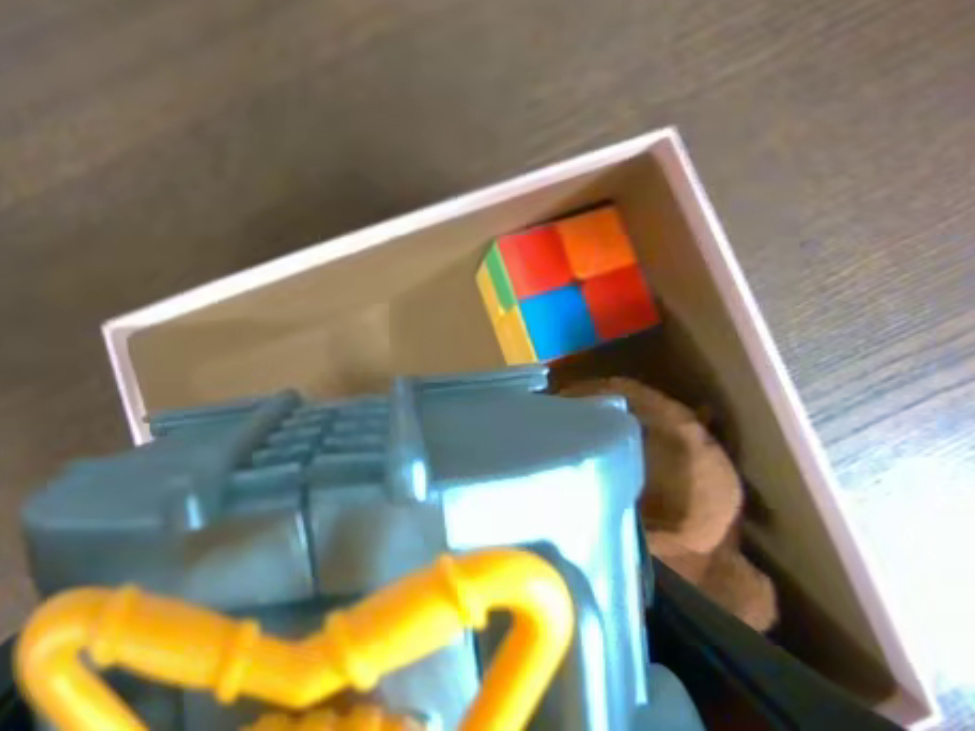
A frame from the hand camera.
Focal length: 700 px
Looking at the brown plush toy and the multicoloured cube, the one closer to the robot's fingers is the brown plush toy.
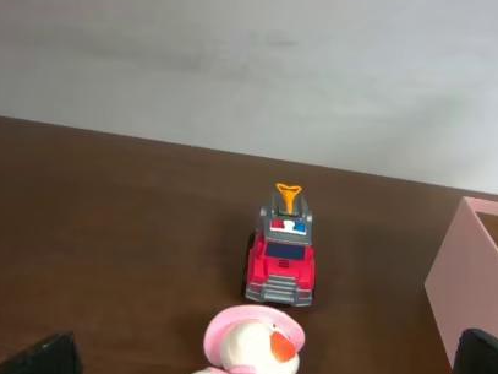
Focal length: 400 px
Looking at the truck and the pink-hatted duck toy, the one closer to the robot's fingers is the pink-hatted duck toy.
